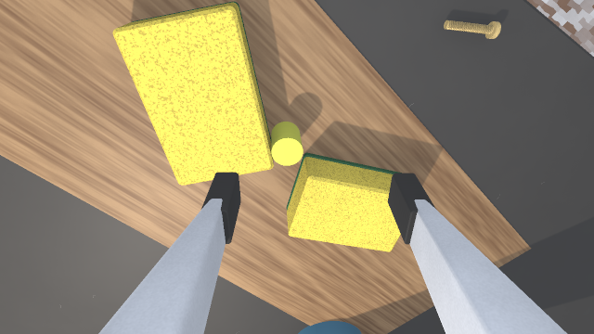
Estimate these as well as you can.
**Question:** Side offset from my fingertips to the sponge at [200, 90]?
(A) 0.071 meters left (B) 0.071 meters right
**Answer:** A

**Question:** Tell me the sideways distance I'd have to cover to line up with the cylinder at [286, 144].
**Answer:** 0.016 meters left

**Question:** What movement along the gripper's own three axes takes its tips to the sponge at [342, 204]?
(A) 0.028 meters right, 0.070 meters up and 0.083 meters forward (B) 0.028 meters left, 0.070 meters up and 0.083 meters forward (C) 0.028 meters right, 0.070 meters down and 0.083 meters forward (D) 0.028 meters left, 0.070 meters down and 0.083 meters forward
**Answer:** C

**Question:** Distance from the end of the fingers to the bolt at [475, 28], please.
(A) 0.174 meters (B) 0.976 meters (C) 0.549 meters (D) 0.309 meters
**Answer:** A

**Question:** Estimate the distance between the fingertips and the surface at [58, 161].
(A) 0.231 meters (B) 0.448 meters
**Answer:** A

